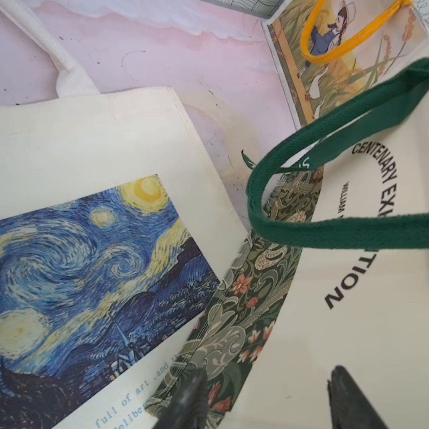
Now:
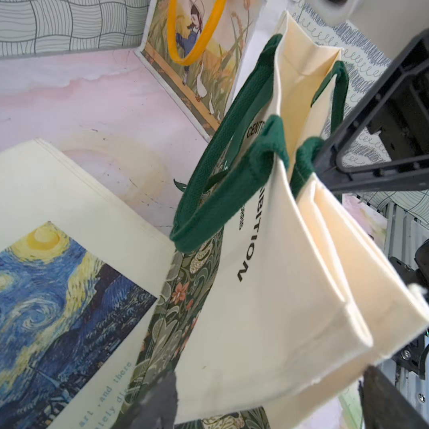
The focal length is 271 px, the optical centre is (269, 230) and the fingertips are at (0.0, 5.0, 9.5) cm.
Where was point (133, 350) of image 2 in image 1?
[190, 328]
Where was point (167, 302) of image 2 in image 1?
[227, 289]
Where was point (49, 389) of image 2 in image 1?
[119, 344]
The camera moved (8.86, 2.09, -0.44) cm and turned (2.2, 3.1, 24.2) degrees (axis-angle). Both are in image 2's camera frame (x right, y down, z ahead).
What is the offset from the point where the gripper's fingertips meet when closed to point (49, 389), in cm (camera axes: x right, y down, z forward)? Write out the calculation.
In image 1: (119, 344)
Lens distortion: small
Without the rotation = (119, 344) rotated by (-2.2, -3.1, -24.2) degrees = (162, 417)
Parallax in x = 162 - 49 = 113 px
Pixels from centre = 162 - 269 = -107 px
Depth = (focal length * move right - pixels from centre * move ahead) / parallax = (271 * 8.86 - (-107) * (-0.44)) / 113 = (2401.06 - 47.08) / 113 = 2353.98 / 113 = 20.8 cm
Right of the camera: about -17.0 cm
Down from the camera: about 11.4 cm
Offset = (right, down, depth) - fingertips = (-17.0, 11.4, 20.8) - (0.0, 5.0, 9.5) = (-17.0, 6.4, 11.3) cm
Between the fingers? no
